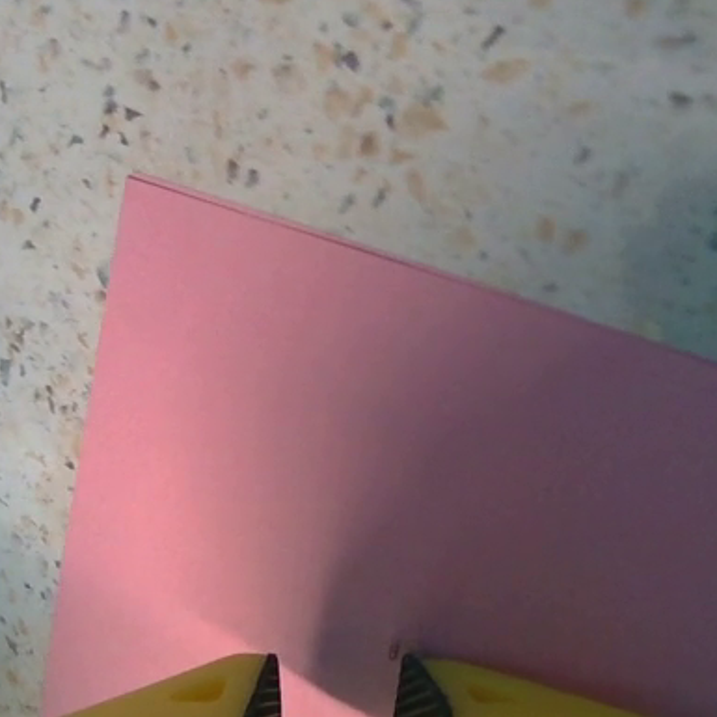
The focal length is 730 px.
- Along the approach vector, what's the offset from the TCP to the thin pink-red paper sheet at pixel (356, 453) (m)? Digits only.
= 0.011
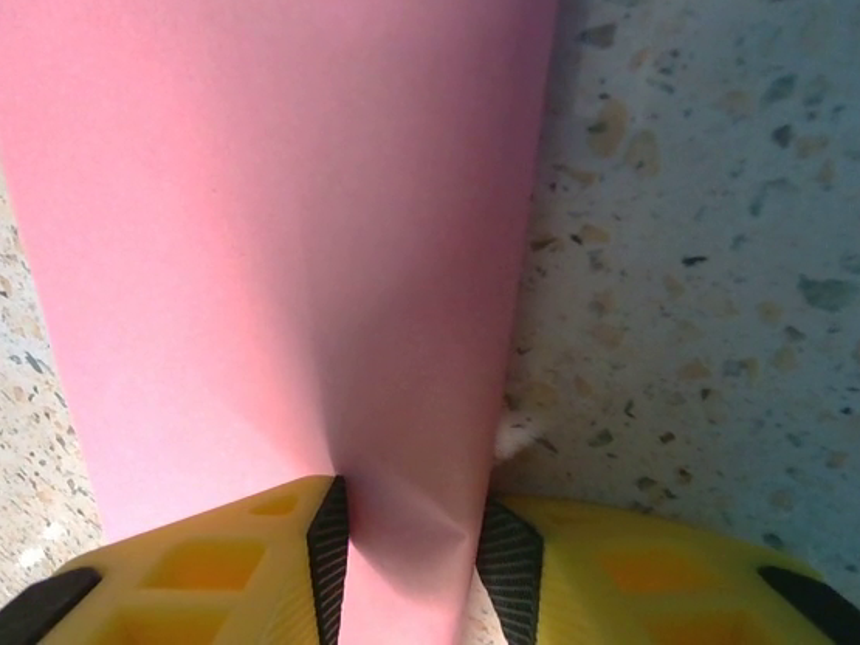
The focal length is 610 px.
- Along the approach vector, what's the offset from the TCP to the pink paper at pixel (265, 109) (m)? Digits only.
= 0.007
